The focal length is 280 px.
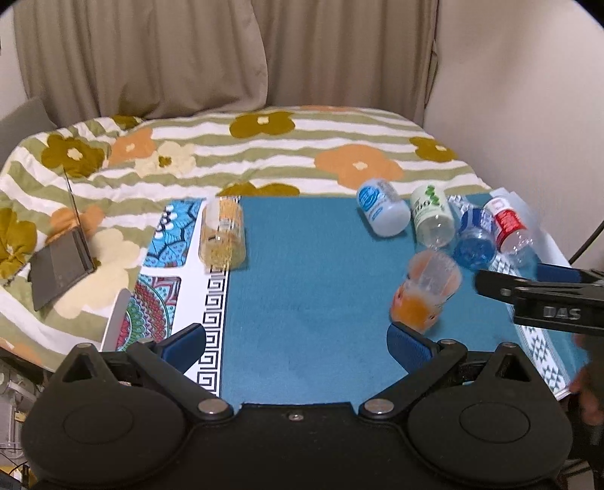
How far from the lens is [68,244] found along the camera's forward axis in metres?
0.625

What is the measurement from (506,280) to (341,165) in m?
0.797

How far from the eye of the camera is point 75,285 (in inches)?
20.81

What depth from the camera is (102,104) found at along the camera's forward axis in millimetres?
1060

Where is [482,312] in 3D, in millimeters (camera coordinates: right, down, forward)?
(255, 71, 321)

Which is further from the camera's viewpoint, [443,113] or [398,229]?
[443,113]

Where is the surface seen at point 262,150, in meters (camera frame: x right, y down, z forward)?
(-0.115, -0.386, 0.922)

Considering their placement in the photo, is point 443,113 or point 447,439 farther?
point 443,113

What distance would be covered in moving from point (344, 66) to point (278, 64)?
1.117 ft

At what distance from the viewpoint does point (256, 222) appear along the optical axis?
421 millimetres

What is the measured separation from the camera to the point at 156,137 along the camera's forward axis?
0.997 metres

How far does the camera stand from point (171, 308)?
31.8 centimetres

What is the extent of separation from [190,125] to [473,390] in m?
1.263

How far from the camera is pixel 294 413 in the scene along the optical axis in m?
0.060

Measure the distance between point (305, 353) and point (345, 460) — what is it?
253mm

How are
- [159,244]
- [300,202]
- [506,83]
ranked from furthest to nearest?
[506,83] → [300,202] → [159,244]

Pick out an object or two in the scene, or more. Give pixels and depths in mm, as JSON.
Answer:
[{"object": "blue mat", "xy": [310, 287], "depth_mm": 348}]

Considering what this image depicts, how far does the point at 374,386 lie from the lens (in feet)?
0.872
